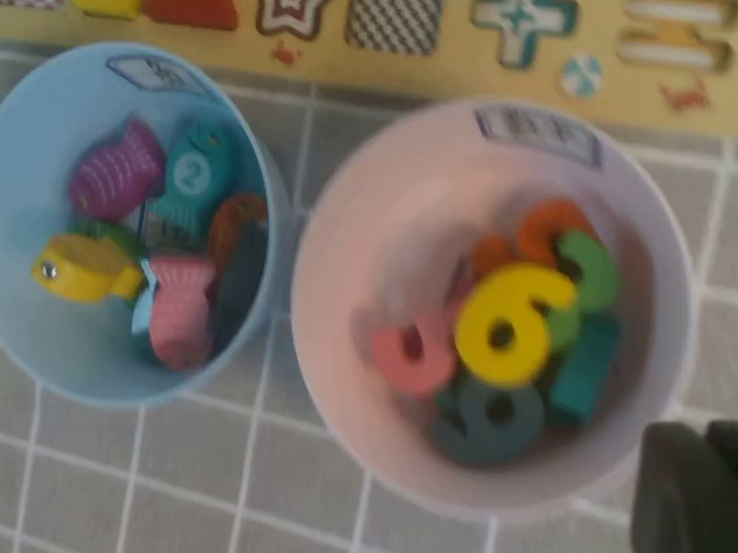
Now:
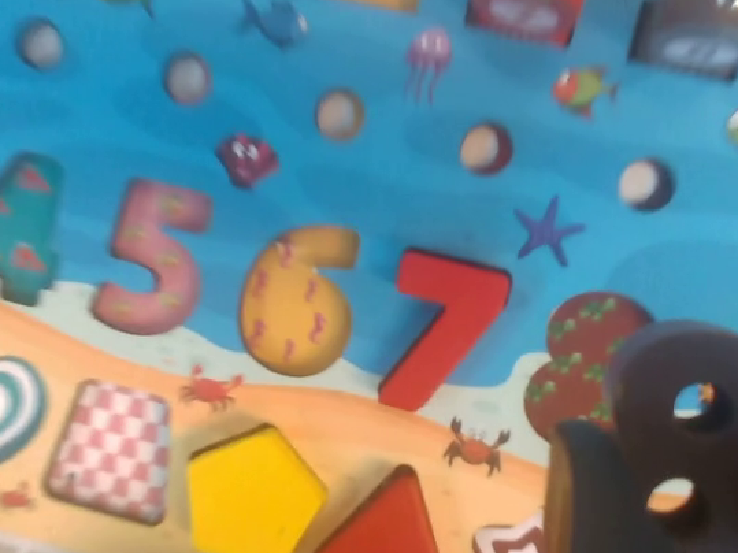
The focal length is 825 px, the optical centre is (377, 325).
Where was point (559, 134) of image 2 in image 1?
out of view
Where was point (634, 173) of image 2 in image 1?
out of view
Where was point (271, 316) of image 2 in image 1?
out of view
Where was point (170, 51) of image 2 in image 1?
out of view
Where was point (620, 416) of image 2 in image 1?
out of view
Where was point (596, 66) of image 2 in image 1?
out of view
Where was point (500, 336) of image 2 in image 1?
out of view
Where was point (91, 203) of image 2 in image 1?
out of view
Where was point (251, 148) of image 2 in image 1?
out of view
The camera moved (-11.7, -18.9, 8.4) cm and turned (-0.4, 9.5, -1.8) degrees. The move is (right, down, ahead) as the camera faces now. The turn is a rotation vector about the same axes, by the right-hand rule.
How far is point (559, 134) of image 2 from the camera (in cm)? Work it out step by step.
In image 1: out of view, so can't triangulate
Depth by eye ≈ 19.9 cm
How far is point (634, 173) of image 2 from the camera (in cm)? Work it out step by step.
In image 1: out of view, so can't triangulate
Depth by eye ≈ 19.8 cm
